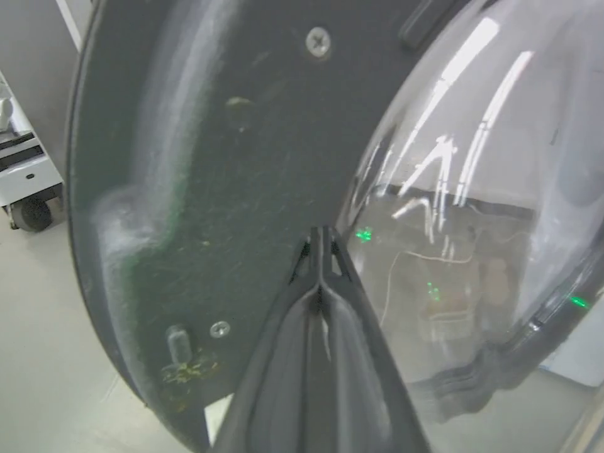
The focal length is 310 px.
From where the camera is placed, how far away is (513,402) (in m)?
0.510

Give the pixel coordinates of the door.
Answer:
(211, 158)

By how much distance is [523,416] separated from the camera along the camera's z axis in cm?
48.9

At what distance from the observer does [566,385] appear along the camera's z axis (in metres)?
0.502

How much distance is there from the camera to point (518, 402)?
50.8 cm

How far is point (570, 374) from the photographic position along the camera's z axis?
1.593 ft

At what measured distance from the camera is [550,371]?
526mm

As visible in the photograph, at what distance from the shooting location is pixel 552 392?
1.641 feet
